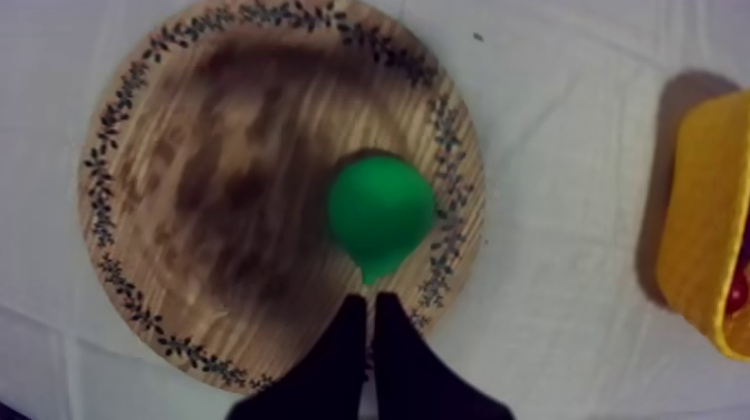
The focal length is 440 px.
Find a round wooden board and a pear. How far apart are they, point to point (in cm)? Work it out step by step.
Round wooden board: pixel (223, 168), depth: about 28.8 cm
Pear: pixel (380, 210), depth: about 24.6 cm
Offset across the image: about 11.4 cm
Depth offset = 28.8 - 24.6 = 4.2 cm
Total distance = sqrt(offset across the image^2 + depth offset^2) = sqrt(11.4^2 + 4.2^2) = 12.1 cm
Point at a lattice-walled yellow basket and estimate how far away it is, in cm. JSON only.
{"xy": [698, 246], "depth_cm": 25.6}
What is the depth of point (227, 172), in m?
0.288
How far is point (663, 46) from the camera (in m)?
0.302
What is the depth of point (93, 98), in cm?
27.2
